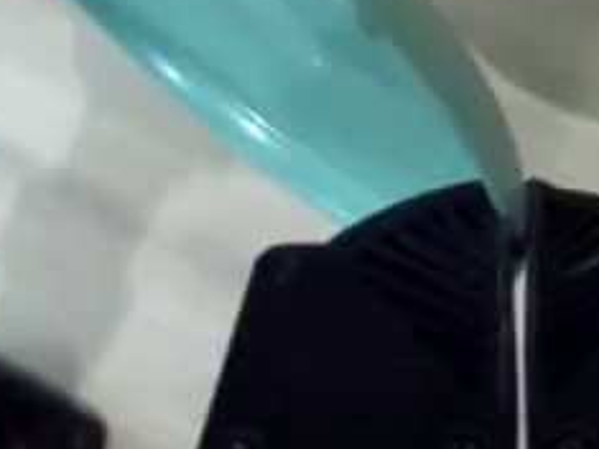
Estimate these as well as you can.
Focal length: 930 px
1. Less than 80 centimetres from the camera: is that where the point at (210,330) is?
yep
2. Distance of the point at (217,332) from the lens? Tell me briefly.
From the lens, the point at (217,332) is about 56.0 centimetres away.
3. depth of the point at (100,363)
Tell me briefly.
The point at (100,363) appears at a camera distance of 62.7 centimetres.
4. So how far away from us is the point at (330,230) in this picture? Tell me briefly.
Seen from the camera, the point at (330,230) lies at a depth of 49.4 centimetres.
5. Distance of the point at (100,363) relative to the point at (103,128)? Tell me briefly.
Taking depth into account, the point at (103,128) and the point at (100,363) are 15.4 centimetres apart.
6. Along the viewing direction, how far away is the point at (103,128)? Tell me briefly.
The estimated depth of the point at (103,128) from the camera is 56.0 centimetres.
